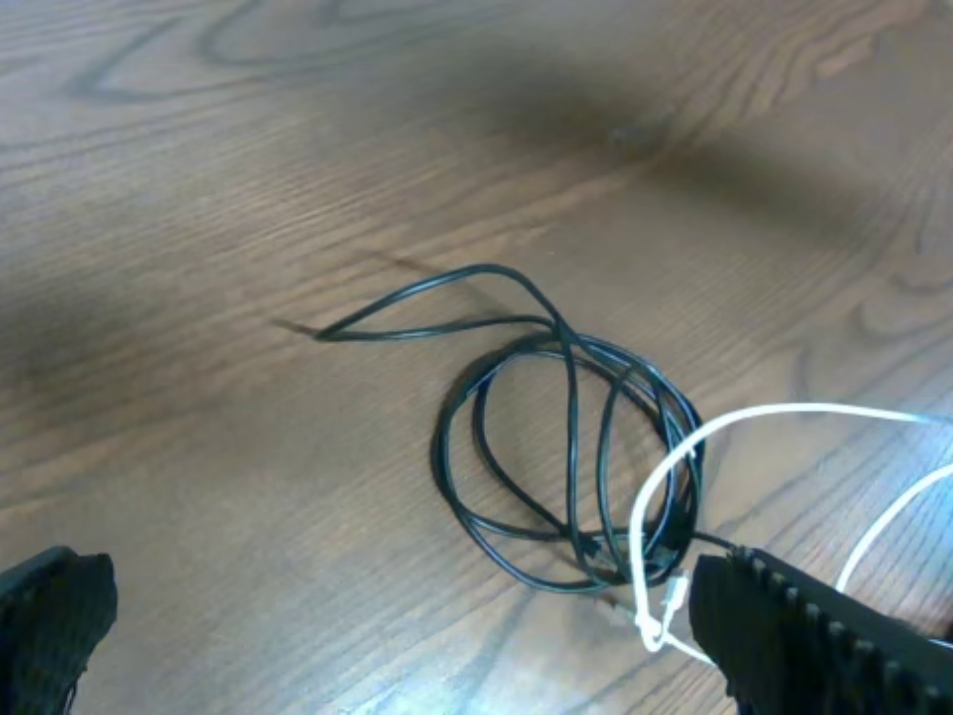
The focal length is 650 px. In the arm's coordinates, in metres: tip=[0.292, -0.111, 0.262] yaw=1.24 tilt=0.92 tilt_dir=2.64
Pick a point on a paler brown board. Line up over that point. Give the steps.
Paler brown board: pixel (96, 181)
Going straight down, the gripper lands at: (295, 641)
Error right in the image ≈ -0.149 m
Error up in the image ≈ 0.270 m
Image right, in the arm's axes = (cos(yaw), sin(yaw)) = (cos(1.24), sin(1.24)) = (0.325, 0.946)
Image up, in the arm's axes = (-sin(yaw), cos(yaw)) = (-0.946, 0.325)
Move = error right * image right + error up * image up = -0.149 * (0.325, 0.946) + 0.270 * (-0.946, 0.325) = (-0.304, -0.053) m
Goal = tip + move = (0.292, -0.111) + (-0.304, -0.053) = (-0.012, -0.164) m
Length of the move = sqrt((-0.304)^2 + (-0.053)^2) = 0.309 m
Lined up before moving (within 0.02 m)? 0.309 >= 0.02, so no
